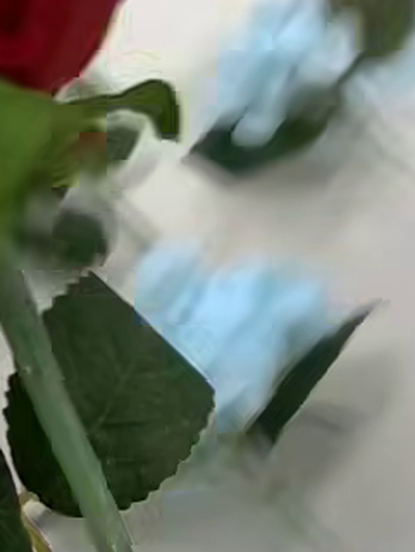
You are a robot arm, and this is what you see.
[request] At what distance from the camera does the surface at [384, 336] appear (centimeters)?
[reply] 45.3 centimeters.
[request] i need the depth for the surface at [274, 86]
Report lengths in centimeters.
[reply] 46.6 centimeters.
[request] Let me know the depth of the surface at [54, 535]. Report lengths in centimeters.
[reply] 33.2 centimeters.
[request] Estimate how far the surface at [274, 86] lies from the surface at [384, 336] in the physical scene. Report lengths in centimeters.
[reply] 18.2 centimeters.
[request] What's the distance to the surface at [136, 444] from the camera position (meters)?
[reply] 0.107 meters.
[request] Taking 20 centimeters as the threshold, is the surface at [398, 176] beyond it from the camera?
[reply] Yes.
